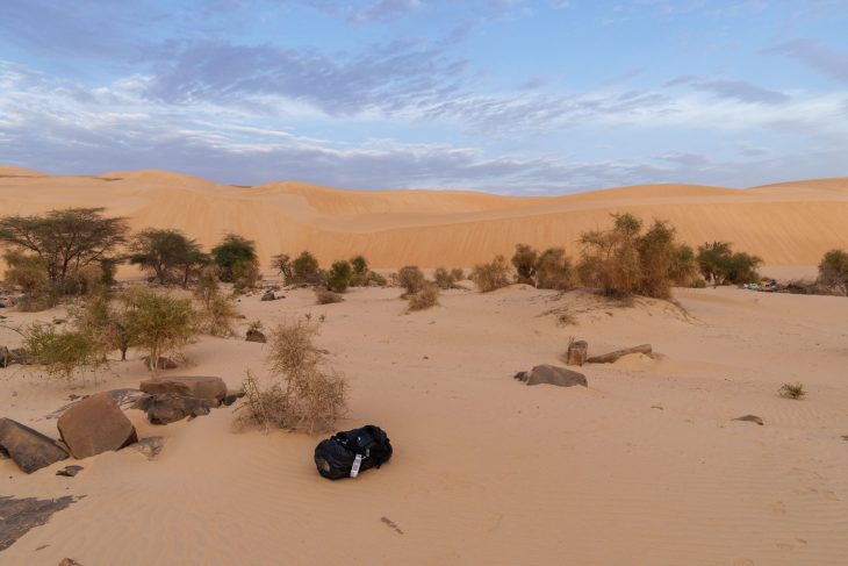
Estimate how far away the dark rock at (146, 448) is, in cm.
638.1
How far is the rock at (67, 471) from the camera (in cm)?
573.0
